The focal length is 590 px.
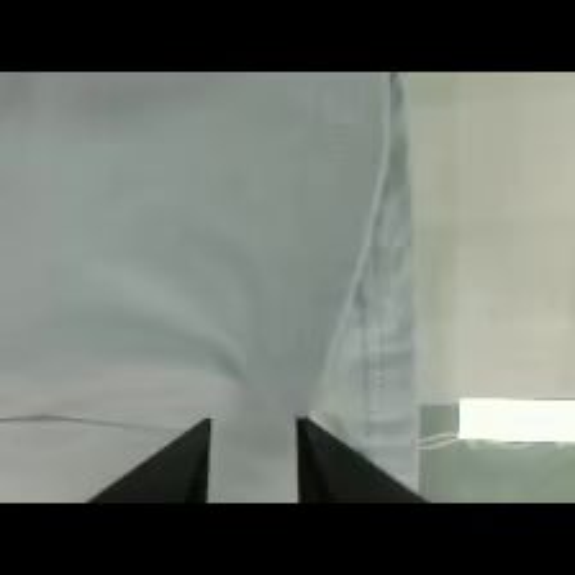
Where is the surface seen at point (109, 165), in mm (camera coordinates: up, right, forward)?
(59, -54, 225)

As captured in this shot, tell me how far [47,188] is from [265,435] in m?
0.145

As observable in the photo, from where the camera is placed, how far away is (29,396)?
29.3cm

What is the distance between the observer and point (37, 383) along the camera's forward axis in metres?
0.288

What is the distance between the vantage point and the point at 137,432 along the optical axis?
11.56 inches

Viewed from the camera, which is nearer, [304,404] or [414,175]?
[414,175]

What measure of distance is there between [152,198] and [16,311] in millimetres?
90

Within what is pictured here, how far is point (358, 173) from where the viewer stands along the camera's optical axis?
210 mm

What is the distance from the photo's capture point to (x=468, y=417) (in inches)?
9.86

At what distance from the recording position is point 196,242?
0.235 meters

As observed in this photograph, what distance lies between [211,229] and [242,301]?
0.109 ft

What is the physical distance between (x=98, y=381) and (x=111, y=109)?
127 mm

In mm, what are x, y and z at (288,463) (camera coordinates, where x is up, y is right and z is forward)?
(-69, 19, 284)

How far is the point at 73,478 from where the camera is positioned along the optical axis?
319 millimetres

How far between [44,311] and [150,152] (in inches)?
3.64

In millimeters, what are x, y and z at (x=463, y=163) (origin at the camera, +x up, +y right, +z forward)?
(54, 73, 202)

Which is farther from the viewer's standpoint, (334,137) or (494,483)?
(494,483)

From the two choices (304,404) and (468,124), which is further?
(304,404)

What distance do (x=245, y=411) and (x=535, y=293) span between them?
0.132 m

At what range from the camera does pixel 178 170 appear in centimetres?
22.1

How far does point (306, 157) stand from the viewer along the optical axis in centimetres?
21.1
